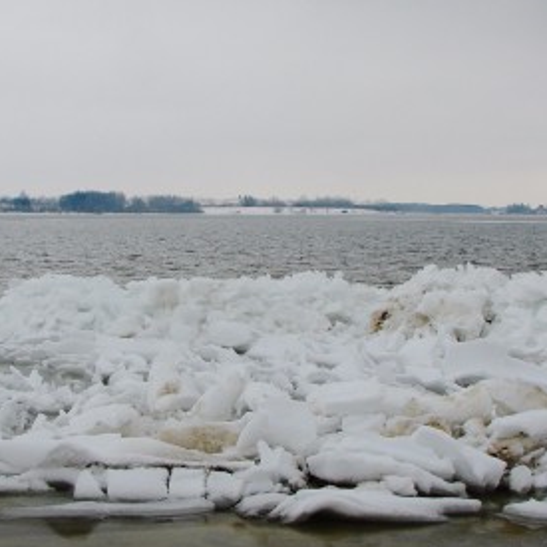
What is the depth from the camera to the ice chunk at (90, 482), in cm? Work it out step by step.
Edges: (72, 493), (105, 493)
Actual span parallel to the image plane ≈ 23.7 cm
Span in the image = 105 − 72 = 33 px
Focal length ≈ 760 px
Depth = focal length × actual span ÷ span in the image = 760 × 23.7 ÷ 33 = 545.8 cm
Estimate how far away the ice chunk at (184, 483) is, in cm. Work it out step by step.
Edges: (168, 483), (205, 483)
Actual span parallel to the image plane ≈ 27.7 cm
Span in the image = 205 − 168 = 37 px
Depth = focal length × actual span ÷ span in the image = 760 × 27.7 ÷ 37 = 569.0 cm
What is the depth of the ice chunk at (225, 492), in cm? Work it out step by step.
Edges: (224, 471), (224, 508)
Actual span parallel to the image plane ≈ 27.0 cm
Span in the image = 508 − 471 = 37 px
Depth = focal length × actual span ÷ span in the image = 760 × 27.0 ÷ 37 = 554.6 cm
